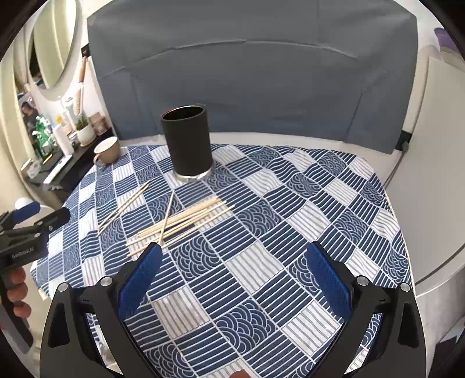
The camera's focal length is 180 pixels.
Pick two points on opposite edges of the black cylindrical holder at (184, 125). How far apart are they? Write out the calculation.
Actual span ≈ 9.7 cm
Edges: (167, 146), (209, 140)
Span in the image = √((209 − 167)² + (146 − 140)²) = 42 px
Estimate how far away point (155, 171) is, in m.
0.475
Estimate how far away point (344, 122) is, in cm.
47.2
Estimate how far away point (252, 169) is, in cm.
45.5
